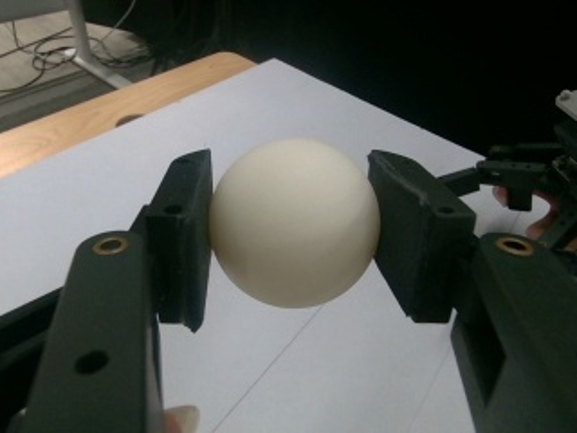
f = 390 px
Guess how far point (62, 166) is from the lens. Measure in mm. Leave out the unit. 374
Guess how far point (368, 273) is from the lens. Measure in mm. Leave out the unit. 340
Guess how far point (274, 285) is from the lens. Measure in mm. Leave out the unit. 97
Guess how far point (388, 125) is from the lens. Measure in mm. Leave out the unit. 524
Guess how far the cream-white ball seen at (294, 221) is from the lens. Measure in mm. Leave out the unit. 94
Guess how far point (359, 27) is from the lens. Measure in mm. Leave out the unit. 1225
